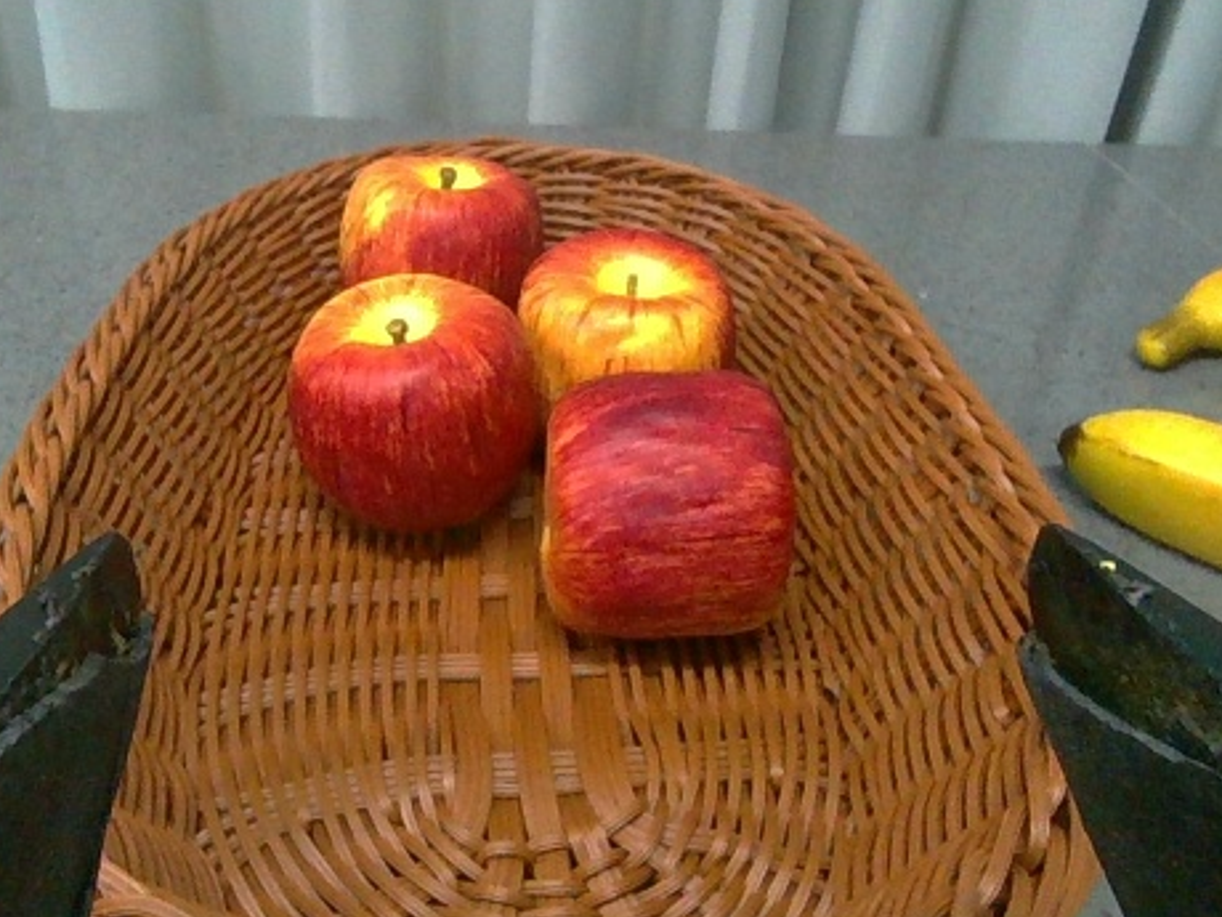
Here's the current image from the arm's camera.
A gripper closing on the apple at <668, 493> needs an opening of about 2.3 in.
